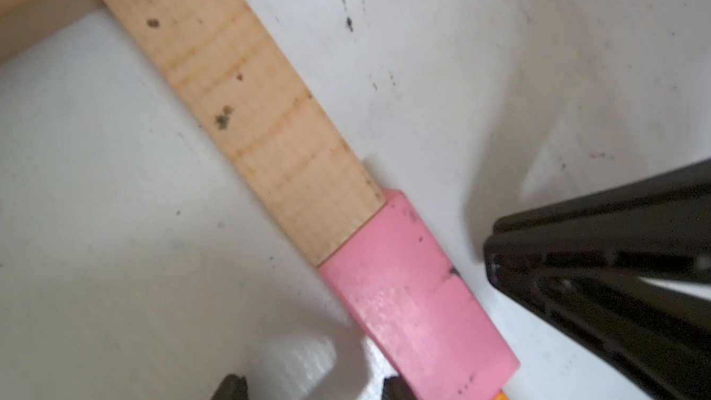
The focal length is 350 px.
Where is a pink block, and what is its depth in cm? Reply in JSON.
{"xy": [390, 275], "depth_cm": 9.0}
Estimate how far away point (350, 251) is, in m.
0.087
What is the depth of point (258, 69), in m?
0.082
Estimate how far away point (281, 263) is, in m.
0.092
